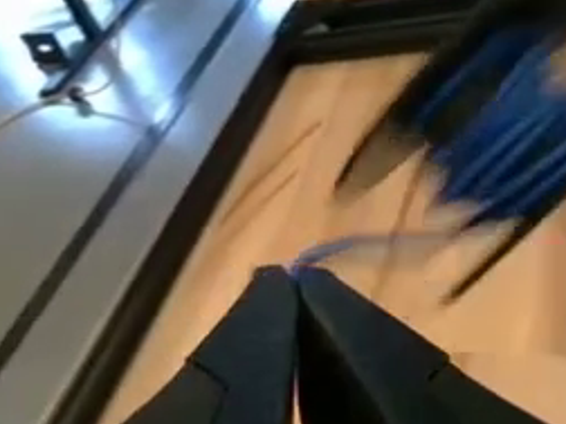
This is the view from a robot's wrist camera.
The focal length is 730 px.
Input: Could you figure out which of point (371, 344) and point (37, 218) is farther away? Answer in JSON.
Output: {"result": "point (37, 218)"}
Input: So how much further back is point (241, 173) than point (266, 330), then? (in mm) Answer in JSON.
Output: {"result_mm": 473}
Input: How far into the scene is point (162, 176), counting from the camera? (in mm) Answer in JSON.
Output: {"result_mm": 2096}
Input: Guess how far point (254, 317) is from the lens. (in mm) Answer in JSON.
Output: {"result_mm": 88}
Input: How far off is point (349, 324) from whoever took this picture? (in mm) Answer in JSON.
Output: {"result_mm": 86}
